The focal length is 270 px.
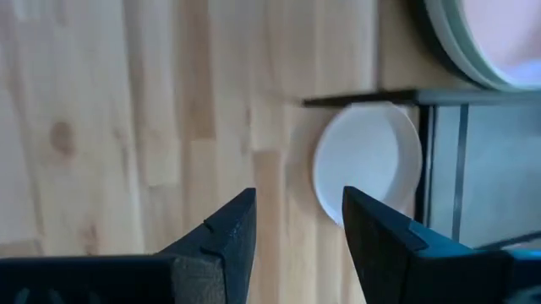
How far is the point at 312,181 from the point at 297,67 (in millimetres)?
155

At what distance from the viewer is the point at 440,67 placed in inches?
8.86

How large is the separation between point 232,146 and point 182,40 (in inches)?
5.13

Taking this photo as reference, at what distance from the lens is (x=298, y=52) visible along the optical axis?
351mm

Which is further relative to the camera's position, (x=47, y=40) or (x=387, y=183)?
(x=387, y=183)

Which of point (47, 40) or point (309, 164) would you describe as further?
point (309, 164)

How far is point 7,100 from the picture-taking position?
0.253 m

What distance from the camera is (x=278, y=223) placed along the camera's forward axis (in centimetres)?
37.1

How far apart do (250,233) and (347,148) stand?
328mm

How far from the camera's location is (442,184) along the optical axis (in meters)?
0.472

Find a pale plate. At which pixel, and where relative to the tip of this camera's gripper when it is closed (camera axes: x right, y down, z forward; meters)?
(367, 162), offset (0.126, -0.004, 0.302)

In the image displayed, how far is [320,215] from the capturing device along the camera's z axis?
0.393 metres

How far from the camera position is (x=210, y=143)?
0.325m

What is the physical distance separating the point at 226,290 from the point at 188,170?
275 mm

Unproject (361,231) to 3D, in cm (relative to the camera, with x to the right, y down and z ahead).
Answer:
(2.7, 2.5, 8.6)

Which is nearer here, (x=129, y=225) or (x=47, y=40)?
(x=47, y=40)

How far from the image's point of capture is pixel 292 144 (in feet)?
1.195

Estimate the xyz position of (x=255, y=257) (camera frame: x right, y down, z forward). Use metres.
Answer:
(-0.027, 0.140, 0.365)
